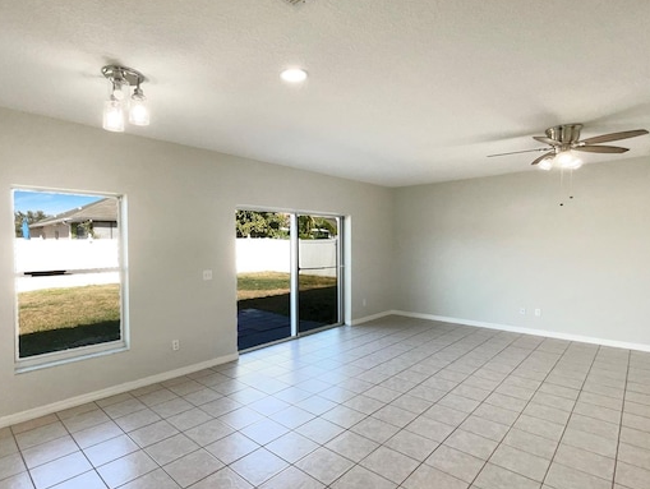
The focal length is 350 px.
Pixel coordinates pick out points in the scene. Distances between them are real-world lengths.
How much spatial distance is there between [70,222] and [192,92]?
1896 mm

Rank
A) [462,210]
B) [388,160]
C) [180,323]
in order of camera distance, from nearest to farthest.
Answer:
[180,323], [388,160], [462,210]

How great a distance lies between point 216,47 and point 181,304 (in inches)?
112

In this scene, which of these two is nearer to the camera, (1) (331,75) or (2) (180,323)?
(1) (331,75)

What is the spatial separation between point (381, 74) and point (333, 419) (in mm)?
2757

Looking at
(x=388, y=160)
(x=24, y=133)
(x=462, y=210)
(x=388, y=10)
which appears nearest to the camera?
(x=388, y=10)

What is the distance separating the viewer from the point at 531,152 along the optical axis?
4.67m

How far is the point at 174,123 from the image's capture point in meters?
3.35

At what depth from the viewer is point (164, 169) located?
12.8 feet

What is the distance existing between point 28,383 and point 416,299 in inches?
245

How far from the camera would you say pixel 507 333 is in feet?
19.4

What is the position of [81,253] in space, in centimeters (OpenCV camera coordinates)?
(-249, 10, 343)

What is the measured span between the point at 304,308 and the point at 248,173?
2.61 m

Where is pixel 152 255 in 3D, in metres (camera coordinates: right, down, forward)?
(-1.91, 0.14, 3.77)

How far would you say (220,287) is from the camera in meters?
4.39

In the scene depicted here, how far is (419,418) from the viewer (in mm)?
3020

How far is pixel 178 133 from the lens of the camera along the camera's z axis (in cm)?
367

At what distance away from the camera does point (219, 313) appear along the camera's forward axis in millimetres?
4364

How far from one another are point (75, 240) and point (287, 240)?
2.95 metres

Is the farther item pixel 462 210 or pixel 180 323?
pixel 462 210

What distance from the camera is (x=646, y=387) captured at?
3.75 meters

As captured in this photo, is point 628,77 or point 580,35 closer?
point 580,35

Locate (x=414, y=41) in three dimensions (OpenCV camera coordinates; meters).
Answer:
(0.50, -1.15, 2.12)
